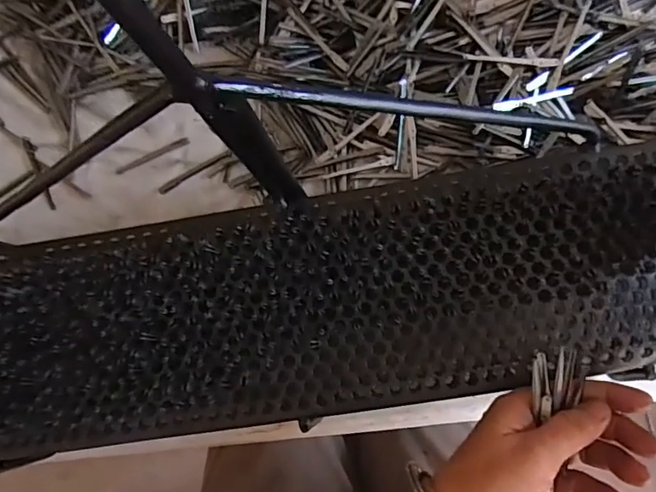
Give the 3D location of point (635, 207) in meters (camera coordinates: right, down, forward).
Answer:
(0.191, -0.024, 0.312)

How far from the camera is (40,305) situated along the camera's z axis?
348 mm

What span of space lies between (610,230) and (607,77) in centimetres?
12.7

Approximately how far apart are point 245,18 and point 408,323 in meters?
0.300

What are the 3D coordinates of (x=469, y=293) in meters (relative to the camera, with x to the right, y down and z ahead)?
(0.089, 0.030, 0.316)

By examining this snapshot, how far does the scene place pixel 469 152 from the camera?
1.304 ft

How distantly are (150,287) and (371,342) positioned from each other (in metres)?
0.148

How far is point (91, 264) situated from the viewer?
13.86 inches

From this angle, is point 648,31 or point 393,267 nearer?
point 393,267

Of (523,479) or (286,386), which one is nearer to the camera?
(523,479)

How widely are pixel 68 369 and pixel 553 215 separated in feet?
1.061

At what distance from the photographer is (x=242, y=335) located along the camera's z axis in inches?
13.21

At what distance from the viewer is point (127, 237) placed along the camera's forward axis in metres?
0.363

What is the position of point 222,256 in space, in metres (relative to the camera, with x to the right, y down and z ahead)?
(-0.068, 0.007, 0.340)

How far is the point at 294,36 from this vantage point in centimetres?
42.6

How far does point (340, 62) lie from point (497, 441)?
30.5 centimetres

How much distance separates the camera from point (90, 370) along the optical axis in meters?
0.333

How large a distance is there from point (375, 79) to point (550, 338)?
23.7 cm

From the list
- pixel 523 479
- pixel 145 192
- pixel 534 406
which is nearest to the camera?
pixel 523 479

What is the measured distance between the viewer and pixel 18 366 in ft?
1.116

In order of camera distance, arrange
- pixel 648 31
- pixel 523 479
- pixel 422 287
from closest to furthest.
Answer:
1. pixel 523 479
2. pixel 422 287
3. pixel 648 31

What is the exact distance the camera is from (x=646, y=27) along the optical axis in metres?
0.362

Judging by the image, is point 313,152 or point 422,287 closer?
point 422,287
